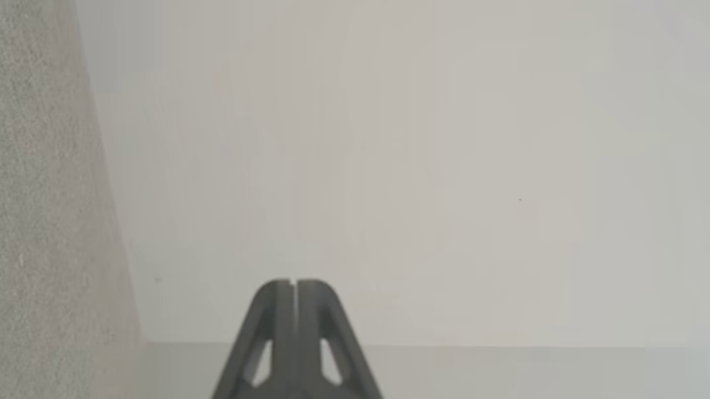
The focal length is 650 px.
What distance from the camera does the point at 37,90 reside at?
11.60 inches

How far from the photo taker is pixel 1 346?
251 mm

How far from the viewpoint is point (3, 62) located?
0.258m

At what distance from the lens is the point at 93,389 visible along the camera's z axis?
36.9 centimetres

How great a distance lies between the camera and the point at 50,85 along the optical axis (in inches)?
12.16

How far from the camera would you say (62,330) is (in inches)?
12.54

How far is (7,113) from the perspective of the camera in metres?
0.261
